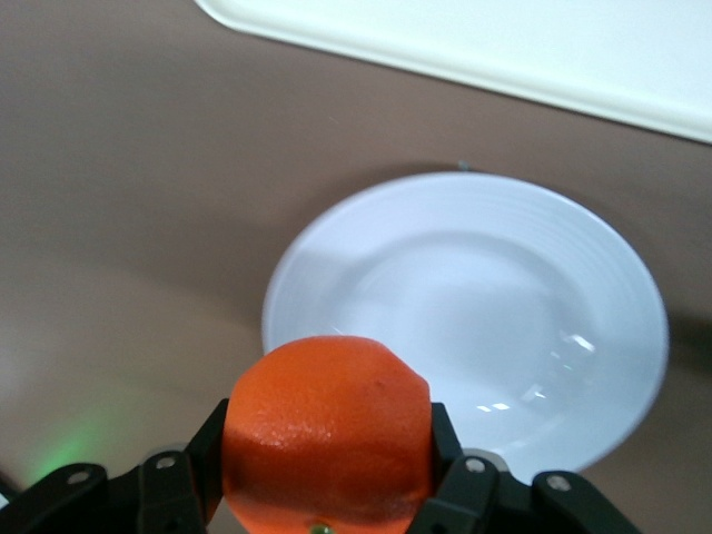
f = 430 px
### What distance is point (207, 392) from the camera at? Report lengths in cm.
34 cm

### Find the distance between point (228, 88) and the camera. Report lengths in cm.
23 cm

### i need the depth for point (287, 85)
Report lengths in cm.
23 cm

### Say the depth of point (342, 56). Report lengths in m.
0.21 m

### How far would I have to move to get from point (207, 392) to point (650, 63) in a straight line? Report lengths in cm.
35 cm

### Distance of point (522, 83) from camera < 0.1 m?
No

